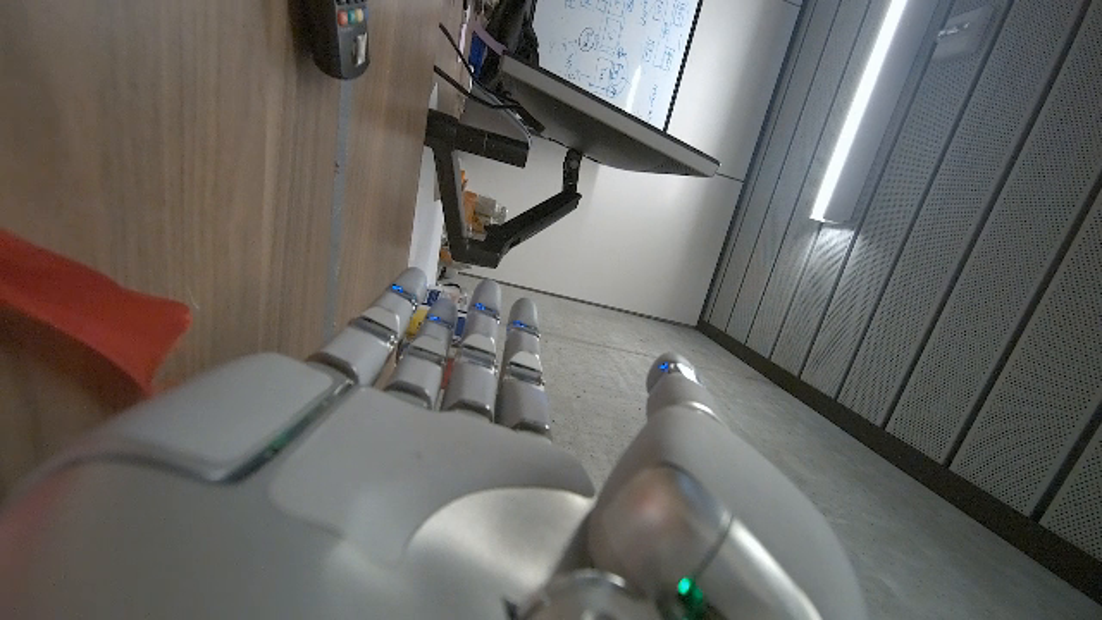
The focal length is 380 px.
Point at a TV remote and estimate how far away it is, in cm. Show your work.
Location: (336, 35)
Edge pixels: (307, 40), (367, 40)
Size in pixels = 367 - 307 = 60 px
Actual size: about 3.0 cm
Depth = focal length * actual size / size in pixels = 380 * 3.0 / 60 = 19.0 cm
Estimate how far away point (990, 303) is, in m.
1.118
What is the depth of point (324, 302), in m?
0.290
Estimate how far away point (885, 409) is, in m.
1.340
